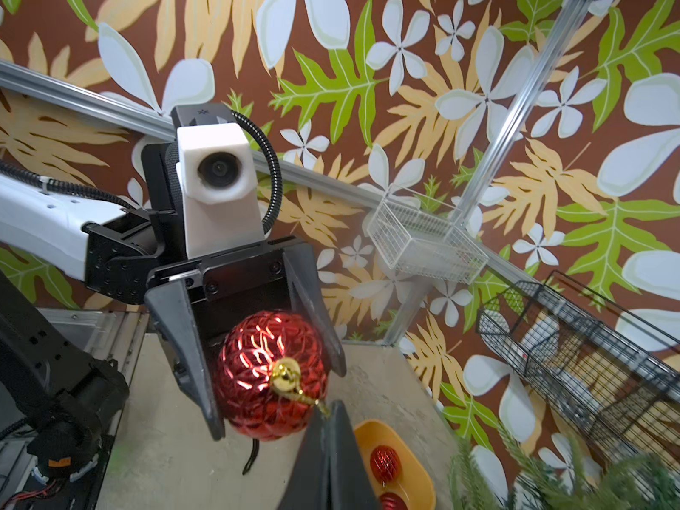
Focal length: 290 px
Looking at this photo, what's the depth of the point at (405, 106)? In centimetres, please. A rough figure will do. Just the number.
64
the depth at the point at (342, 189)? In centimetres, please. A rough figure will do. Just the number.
67
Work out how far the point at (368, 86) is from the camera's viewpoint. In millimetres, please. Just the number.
593
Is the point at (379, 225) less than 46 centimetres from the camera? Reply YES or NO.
NO
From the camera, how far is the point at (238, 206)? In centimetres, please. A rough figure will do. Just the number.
17
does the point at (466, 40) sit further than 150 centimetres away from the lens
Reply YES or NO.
NO
